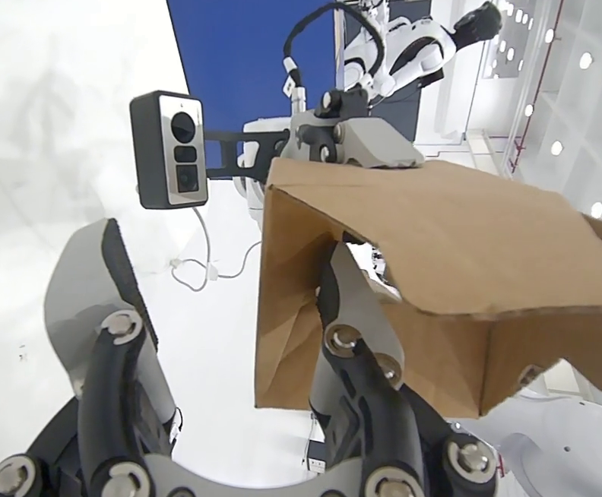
What's the camera's distance to the spot at pixel column 246, row 103? (in centimeters) Tell me briefly.
It's roughly 105 centimetres from the lens.
Identify whichever of the spot at pixel column 131, row 336 and the spot at pixel column 599, row 473 lies farther from the camera. Tell me briefly.
The spot at pixel column 599, row 473 is the more distant one.
What is the distance between the camera and the spot at pixel column 175, row 116? (in centimeters) Tell me briefly.
Somewhere near 20 centimetres.
How far apart are the spot at pixel column 175, row 116 and the spot at pixel column 246, row 103 in real space, point to point? (in centimeters) Tell me briefly.
It comes to 92 centimetres.
what is distance between the spot at pixel column 131, row 336 and the spot at pixel column 599, row 473
(in centimeters) Tell me briefly.
Around 54 centimetres, point to point.
how far apart the spot at pixel column 77, row 19 and the spot at pixel column 30, row 1
(in centimeters) Tell me briefly.
About 5 centimetres.
What depth does the camera see the spot at pixel column 30, row 1 at? (in centimeters) Tell me briefly.
Somewhere near 24 centimetres.
